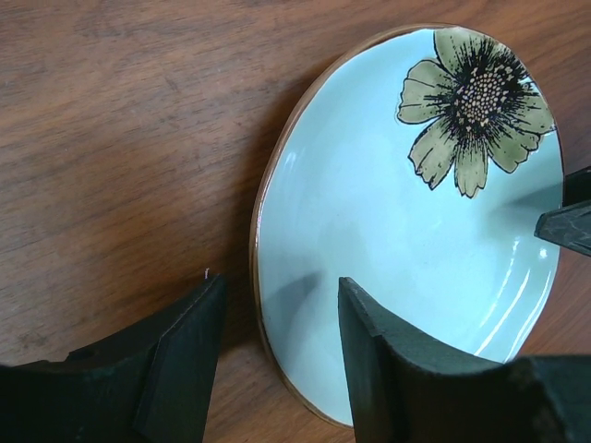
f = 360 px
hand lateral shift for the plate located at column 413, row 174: 64 mm to the right
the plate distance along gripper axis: 55 mm
